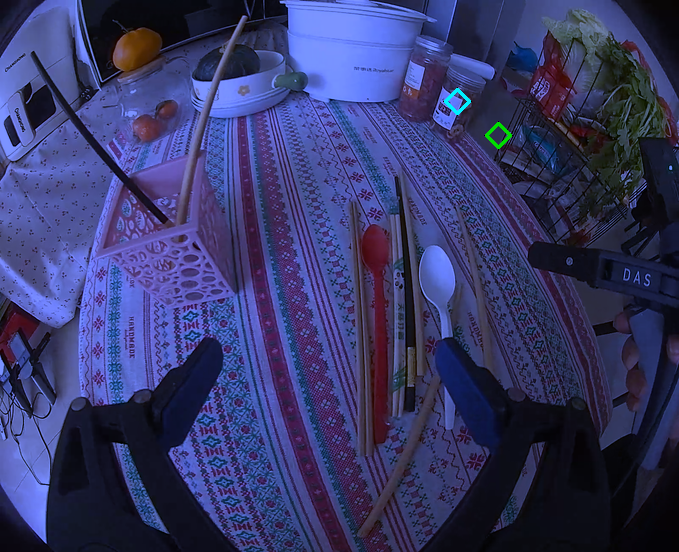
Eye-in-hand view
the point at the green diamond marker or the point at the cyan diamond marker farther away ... the point at the green diamond marker
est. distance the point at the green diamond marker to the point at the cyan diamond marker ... 114.0 cm
